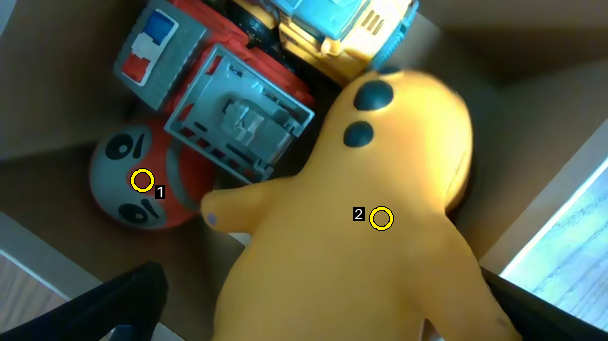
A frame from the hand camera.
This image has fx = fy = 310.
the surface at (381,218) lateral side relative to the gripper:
right
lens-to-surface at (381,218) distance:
3 inches
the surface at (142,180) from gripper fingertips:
4 inches
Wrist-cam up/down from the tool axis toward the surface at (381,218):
up
